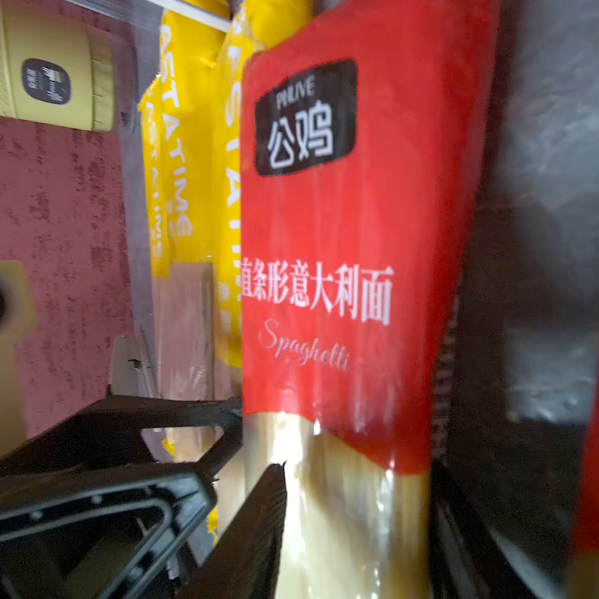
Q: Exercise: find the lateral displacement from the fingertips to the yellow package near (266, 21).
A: About 31 millimeters to the left.
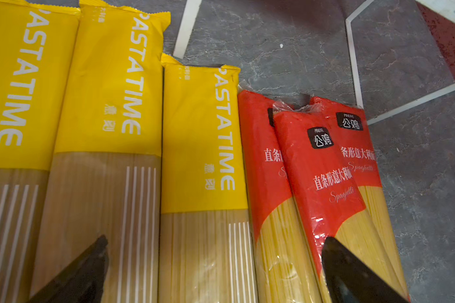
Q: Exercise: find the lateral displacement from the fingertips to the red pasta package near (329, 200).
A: About 105 millimeters to the right.
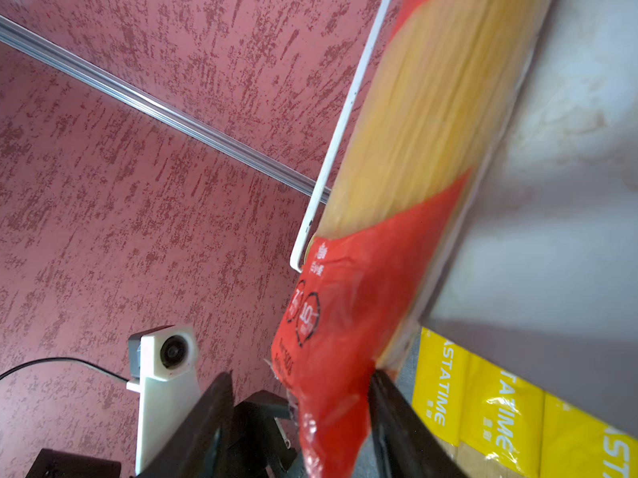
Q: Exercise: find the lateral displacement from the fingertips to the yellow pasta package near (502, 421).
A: About 242 millimeters to the right.
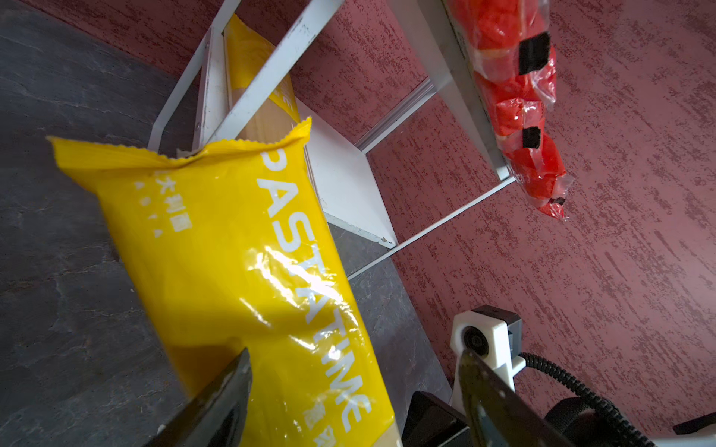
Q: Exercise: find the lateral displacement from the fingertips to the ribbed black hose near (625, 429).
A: About 194 millimeters to the right.
